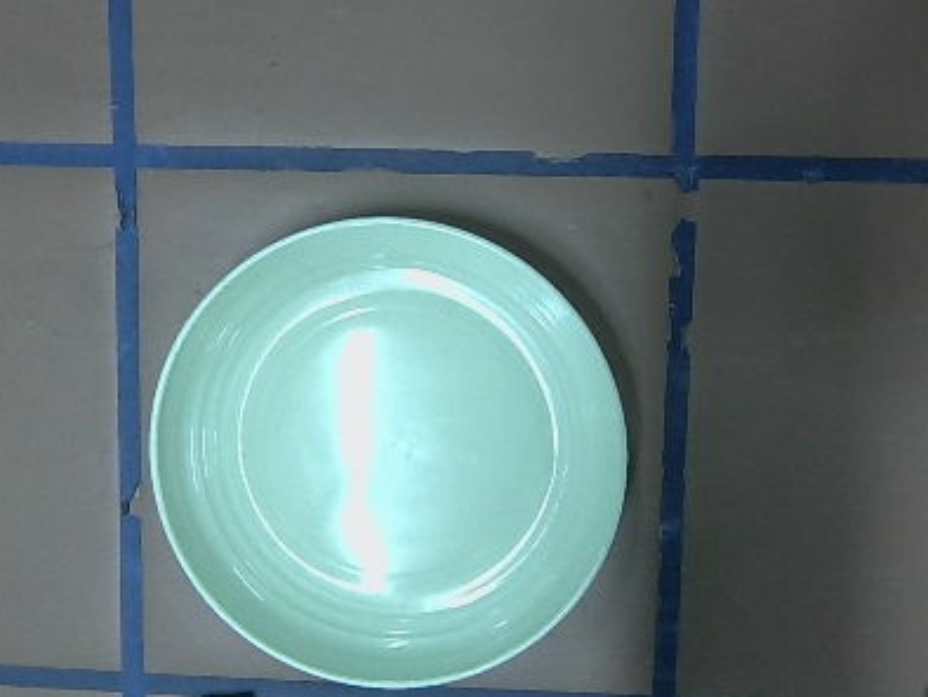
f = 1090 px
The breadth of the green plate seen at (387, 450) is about 0.21 meters.
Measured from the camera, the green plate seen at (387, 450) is 0.48 meters away.
